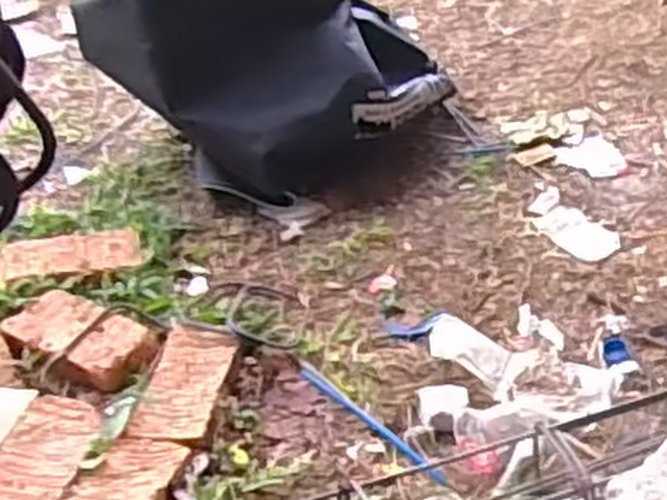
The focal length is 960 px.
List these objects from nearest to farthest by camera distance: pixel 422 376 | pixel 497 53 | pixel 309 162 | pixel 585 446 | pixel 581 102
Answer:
pixel 585 446, pixel 422 376, pixel 309 162, pixel 581 102, pixel 497 53

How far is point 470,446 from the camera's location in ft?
3.296

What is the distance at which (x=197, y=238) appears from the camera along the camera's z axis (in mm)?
1345

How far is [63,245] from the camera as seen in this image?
1328 mm

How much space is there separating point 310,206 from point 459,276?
0.262 m

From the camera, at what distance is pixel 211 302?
1.235 m

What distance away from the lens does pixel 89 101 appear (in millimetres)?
1701

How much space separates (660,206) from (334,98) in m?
0.482

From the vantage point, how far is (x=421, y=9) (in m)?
1.873

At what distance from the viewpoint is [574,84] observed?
5.210 feet

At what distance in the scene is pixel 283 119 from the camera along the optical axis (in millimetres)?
1325

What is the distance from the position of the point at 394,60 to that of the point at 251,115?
0.226 meters

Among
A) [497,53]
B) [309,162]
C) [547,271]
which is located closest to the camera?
[547,271]

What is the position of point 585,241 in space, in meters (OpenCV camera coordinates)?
(0.342, -0.012, 1.272)

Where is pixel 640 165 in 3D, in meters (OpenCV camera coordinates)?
(0.464, -0.131, 1.405)

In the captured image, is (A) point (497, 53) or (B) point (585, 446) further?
(A) point (497, 53)

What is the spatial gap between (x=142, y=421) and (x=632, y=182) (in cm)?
76.2

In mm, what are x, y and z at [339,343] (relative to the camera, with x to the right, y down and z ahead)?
(9, 112, 1162)

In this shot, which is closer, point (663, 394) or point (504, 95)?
point (663, 394)

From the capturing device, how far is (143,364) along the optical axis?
114.0cm

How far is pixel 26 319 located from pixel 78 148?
17.95 inches

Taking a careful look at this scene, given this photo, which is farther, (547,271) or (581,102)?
(581,102)

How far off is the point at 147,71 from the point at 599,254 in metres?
0.639
